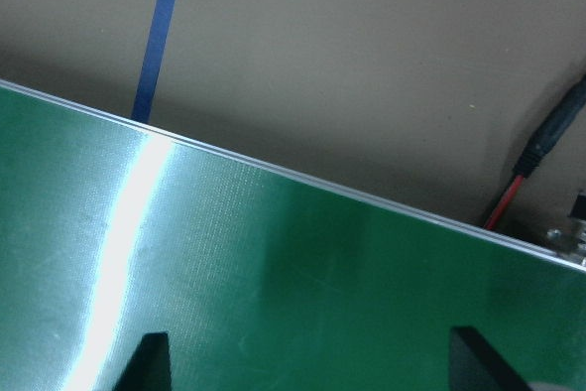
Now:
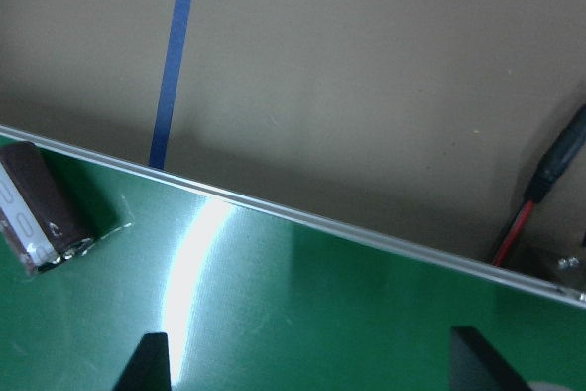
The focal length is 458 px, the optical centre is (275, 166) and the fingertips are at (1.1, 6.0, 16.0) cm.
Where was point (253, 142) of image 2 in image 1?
[244, 106]
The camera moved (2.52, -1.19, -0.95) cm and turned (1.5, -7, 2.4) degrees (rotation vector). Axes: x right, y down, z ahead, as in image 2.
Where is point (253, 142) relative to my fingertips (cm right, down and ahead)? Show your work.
In image 1: (244, 106)
Lens distortion: small
Corrected for the turn = (244, 106) rotated by (-1.5, 7, -2.4) degrees = (298, 118)
Parallax in x = 298 − 253 = 45 px
Pixels from centre = 298 − 275 = 23 px
Depth = (focal length × move right − pixels from centre × move ahead) / parallax = (458 × 2.52 − 23 × (-0.95)) / 45 = (1154.16 − (-21.85)) / 45 = 1176.01 / 45 = 26.1 cm
Right of the camera = (x − centre x) × depth / focal length = (253 − 275) × 26.1 / 458 = -1.3 cm
Down from the camera = (y − centre y) × depth / focal length = (142 − 166) × 26.1 / 458 = -1.4 cm
From the fingertips = (right, down, depth) − fingertips = (-1.3, -1.4, 26.1) − (1.1, 6.0, 16.0) = (-2.4, -7.4, 10.1) cm
Between the fingers? no
